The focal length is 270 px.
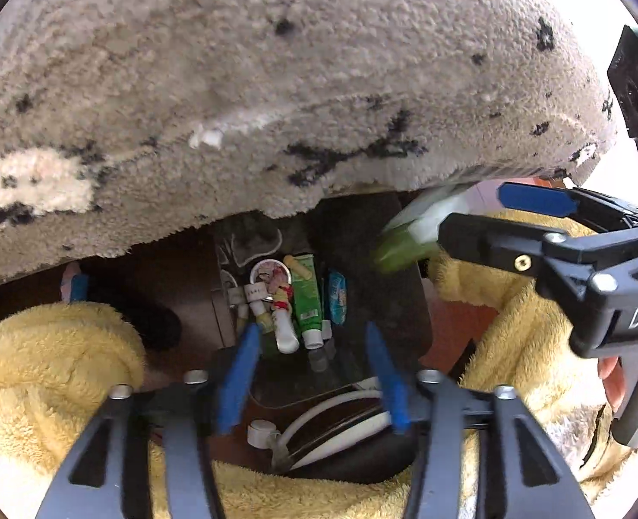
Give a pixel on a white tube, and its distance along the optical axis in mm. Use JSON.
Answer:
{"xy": [284, 333], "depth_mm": 383}

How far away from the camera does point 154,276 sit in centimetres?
39.5

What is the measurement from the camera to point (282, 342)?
1.234 feet

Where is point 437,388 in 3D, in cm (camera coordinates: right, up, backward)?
(3.7, -4.0, -7.0)

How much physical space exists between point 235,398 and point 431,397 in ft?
0.204

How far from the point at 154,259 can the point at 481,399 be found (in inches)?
18.89

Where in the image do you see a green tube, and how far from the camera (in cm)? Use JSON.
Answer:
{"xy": [308, 296], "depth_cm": 41.9}

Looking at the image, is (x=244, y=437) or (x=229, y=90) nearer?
(x=229, y=90)

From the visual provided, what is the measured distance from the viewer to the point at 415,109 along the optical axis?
0.120 m

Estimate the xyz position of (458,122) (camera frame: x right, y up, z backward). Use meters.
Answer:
(0.089, 0.087, -0.136)

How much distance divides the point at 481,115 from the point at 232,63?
0.153m

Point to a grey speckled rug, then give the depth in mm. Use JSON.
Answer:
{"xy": [271, 89], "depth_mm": 86}

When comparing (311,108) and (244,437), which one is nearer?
(311,108)

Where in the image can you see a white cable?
[318, 410]

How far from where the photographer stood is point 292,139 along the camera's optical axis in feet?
0.391

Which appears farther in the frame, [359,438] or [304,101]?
[359,438]

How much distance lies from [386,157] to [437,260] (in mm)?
270

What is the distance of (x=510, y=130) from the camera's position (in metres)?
0.157

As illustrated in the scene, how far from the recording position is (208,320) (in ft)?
1.334

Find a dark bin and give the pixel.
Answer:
(405,283)

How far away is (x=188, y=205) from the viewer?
0.138 meters

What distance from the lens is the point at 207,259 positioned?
428 millimetres

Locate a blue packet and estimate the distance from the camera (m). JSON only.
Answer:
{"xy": [338, 300], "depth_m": 0.421}
